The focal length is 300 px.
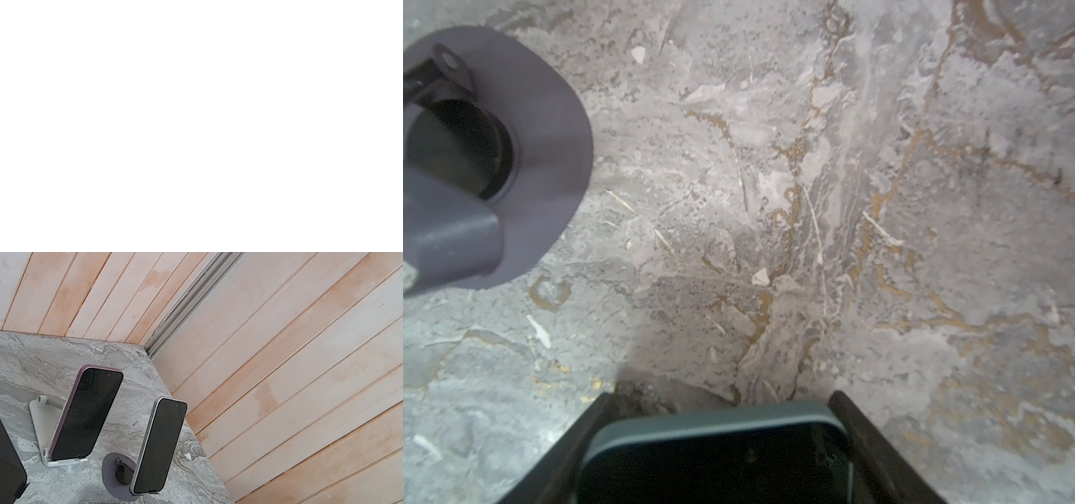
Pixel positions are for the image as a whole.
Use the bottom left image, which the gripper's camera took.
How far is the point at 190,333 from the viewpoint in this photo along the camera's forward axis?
83.6 centimetres

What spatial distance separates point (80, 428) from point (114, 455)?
0.122m

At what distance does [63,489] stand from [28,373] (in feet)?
0.663

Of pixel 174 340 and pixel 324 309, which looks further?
pixel 174 340

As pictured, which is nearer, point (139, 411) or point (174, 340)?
point (139, 411)

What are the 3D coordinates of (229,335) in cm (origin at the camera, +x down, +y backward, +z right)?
(-9.7, -78.3, 6.2)

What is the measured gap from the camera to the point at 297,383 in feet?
2.343

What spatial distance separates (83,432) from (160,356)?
484 millimetres

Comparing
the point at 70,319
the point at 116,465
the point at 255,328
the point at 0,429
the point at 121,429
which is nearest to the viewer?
the point at 0,429

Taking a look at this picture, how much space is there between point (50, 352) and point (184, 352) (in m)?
0.377

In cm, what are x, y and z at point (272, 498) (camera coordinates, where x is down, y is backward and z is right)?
(26.7, -74.0, 16.1)

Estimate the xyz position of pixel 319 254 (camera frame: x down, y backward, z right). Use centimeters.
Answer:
(-23.6, -68.8, 23.5)

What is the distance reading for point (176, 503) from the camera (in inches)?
22.25

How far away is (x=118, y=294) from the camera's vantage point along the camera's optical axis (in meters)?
0.653

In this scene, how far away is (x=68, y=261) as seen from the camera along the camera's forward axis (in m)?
0.513

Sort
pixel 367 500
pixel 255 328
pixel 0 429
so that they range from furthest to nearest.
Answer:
pixel 255 328
pixel 367 500
pixel 0 429

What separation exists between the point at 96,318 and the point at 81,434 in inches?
12.61

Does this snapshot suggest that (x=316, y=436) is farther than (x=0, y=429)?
Yes

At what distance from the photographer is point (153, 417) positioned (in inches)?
17.41

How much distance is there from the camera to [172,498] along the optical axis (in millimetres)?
564

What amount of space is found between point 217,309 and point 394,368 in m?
0.387

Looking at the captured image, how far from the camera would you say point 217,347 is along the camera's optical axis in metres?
0.798

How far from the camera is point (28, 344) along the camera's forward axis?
1.725 ft
